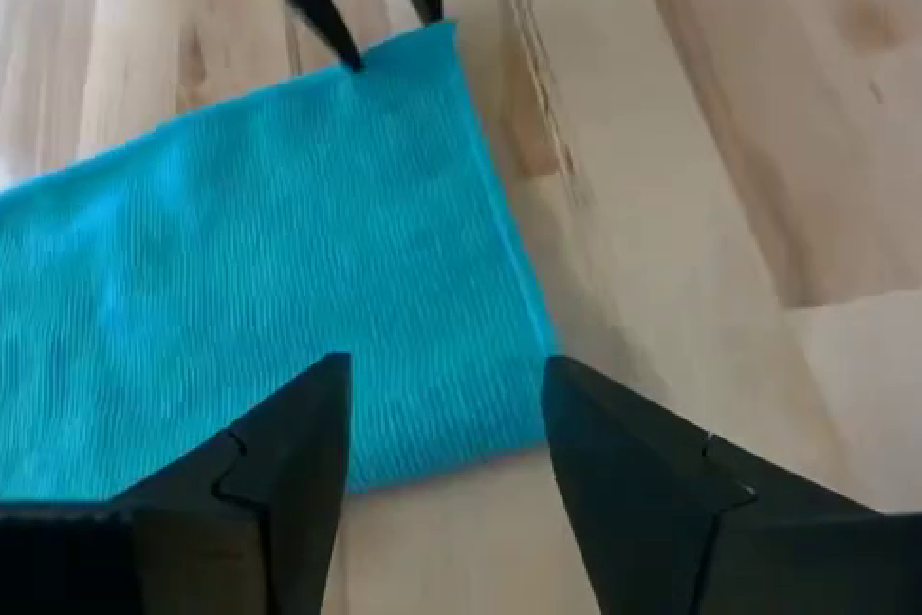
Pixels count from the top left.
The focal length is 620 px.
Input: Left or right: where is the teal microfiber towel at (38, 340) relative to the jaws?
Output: left
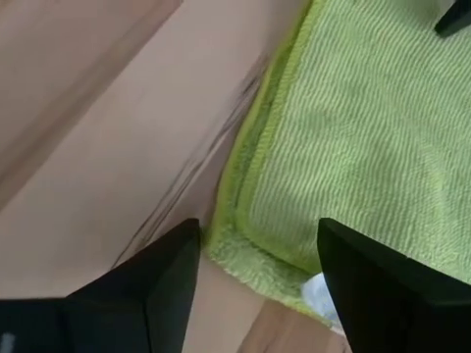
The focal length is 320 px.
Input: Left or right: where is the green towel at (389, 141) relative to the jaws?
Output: right
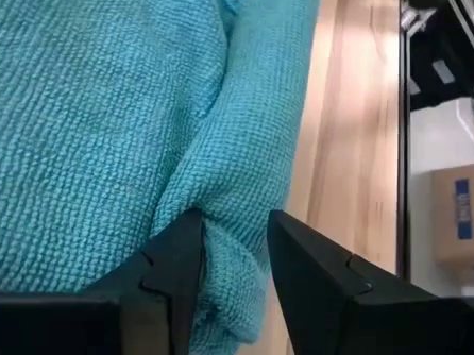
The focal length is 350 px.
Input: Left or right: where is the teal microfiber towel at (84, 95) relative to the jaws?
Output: left
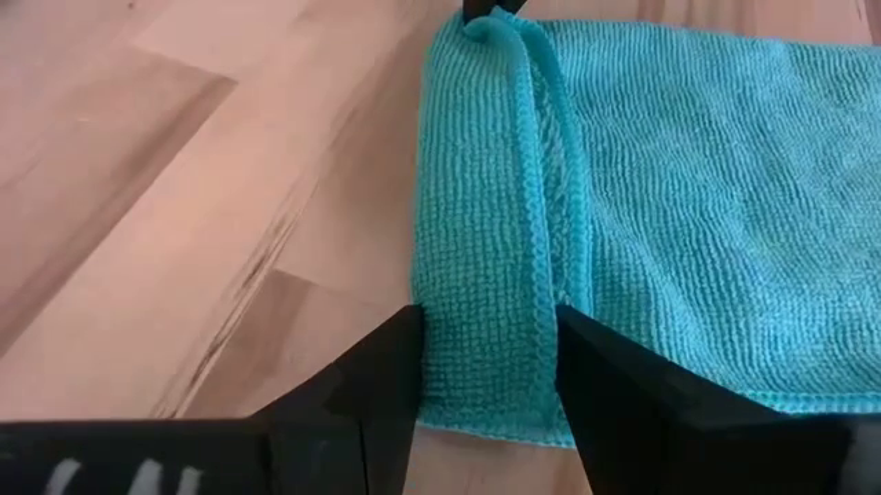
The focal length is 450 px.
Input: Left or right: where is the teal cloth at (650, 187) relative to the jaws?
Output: right
